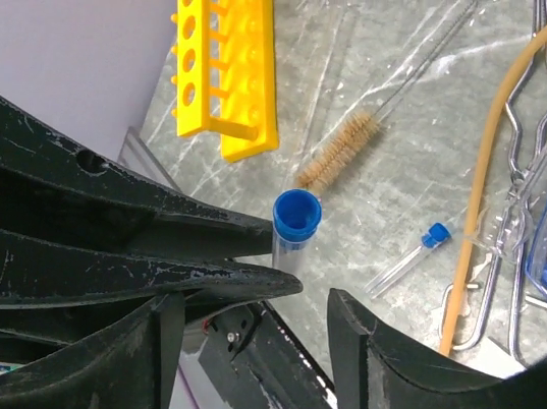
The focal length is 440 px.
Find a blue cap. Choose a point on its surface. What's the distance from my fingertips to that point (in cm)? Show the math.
Where the fingertips would meet: pixel (255, 297), depth ~ 14.9 cm
Blue cap: pixel (295, 206), depth ~ 12.3 cm
Forward = object depth - fingertip depth = 12.3 - 14.9 = -2.6 cm
Right of the fingertips ~ 1.2 cm
Down from the fingertips ~ -2.9 cm
Total distance = sqrt(forward**2 + right**2 + down**2) = sqrt((-2.6)**2 + 1.2**2 + (-2.9)**2) = 4.1 cm
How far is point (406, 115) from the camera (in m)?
0.343
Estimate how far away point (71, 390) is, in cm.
6.8
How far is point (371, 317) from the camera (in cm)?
11.1
